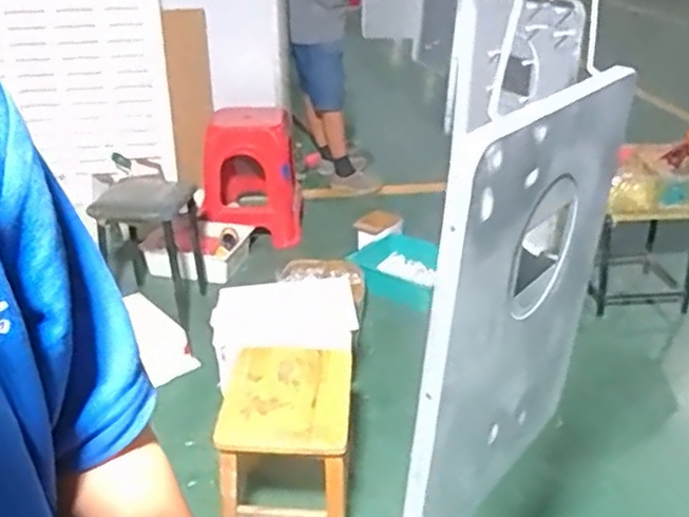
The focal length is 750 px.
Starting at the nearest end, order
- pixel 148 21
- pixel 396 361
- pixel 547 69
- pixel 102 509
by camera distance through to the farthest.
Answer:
pixel 102 509 → pixel 547 69 → pixel 396 361 → pixel 148 21

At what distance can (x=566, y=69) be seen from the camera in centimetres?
126.7

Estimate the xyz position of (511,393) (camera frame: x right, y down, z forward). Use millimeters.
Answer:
(178, 144, 812)

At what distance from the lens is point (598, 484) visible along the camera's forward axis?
1761 millimetres

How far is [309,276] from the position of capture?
238.9 cm

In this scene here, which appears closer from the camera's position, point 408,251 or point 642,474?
point 642,474

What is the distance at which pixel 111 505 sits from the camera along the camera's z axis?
362mm

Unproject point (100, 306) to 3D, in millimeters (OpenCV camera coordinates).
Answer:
(-121, 24, 366)

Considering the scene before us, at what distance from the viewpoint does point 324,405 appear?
152.9 cm

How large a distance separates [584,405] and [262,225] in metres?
1.365

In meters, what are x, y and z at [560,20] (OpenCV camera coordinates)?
(0.364, -0.402, 1.271)

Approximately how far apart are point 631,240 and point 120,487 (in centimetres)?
257.3

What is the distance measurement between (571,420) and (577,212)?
1.368 m

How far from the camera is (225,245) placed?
2.701 meters

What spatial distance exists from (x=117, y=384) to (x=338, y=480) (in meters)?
1.202

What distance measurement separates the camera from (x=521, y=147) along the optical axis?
0.603 metres

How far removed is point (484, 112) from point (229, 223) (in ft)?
4.889

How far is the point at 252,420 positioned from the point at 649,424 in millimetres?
1100

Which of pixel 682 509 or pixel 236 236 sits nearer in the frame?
pixel 682 509

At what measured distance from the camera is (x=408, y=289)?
7.983ft

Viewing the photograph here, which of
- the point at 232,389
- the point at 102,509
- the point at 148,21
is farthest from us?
the point at 148,21

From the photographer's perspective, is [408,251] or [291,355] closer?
[291,355]

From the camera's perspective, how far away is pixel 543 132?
625 mm
